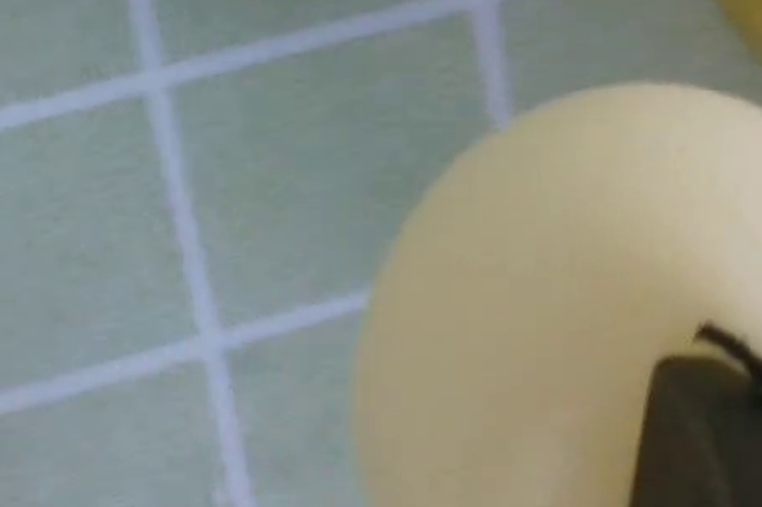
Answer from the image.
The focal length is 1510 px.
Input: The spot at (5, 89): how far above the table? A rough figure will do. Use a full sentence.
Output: Relative to the table, the height of the spot at (5, 89) is 0 mm.
